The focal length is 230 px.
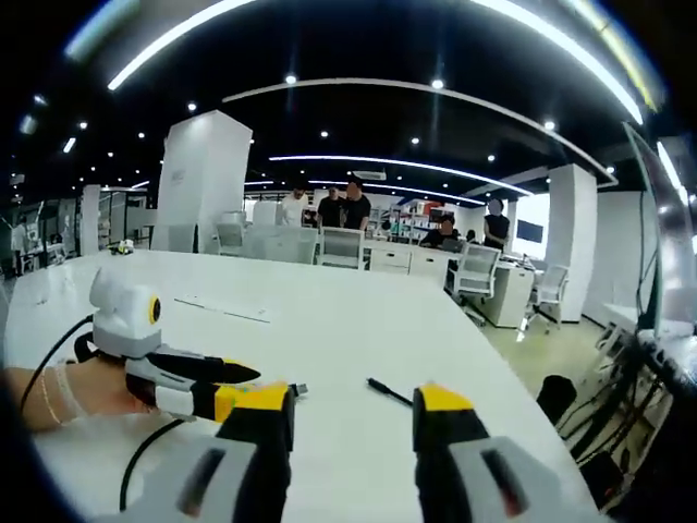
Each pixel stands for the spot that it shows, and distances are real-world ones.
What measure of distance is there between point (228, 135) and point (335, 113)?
5.785 feet

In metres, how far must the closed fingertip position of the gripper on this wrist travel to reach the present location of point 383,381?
0.18

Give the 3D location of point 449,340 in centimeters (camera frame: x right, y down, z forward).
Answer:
(19.4, 12.4, 41.5)

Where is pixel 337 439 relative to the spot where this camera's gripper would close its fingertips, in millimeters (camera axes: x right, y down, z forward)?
(-26, 105, 59)

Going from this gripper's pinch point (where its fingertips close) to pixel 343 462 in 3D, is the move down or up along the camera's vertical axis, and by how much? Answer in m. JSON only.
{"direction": "down", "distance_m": 0.112}

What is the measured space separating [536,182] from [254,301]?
6153 millimetres

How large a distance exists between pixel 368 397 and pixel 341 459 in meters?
0.10

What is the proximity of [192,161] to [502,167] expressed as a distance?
5.78m

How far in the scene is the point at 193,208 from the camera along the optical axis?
7.920 ft

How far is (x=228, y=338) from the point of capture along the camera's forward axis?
34.5 cm

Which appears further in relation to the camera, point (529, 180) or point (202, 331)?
point (529, 180)

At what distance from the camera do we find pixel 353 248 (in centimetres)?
233.0

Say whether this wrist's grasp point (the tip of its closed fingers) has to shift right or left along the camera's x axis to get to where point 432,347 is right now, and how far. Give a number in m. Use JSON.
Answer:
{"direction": "right", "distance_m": 0.138}

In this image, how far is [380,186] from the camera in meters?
5.09

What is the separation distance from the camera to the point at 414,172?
523.3 cm

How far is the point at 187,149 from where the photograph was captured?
2.21m

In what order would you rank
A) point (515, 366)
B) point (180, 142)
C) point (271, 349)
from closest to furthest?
point (271, 349)
point (515, 366)
point (180, 142)

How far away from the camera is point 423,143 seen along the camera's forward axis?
148.87 inches

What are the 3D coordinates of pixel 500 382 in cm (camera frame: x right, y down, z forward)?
(23.1, 16.3, 27.4)

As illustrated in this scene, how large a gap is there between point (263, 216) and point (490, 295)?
2.74 metres

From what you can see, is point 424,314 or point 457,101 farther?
point 457,101

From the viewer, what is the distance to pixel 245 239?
3.917 feet

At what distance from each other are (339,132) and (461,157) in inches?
102.21

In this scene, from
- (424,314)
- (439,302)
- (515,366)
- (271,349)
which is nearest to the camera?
(271,349)

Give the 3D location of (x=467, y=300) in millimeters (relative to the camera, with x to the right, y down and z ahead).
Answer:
(1662, 318, 2980)

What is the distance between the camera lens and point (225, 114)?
2.29 meters

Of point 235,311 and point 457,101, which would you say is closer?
point 235,311
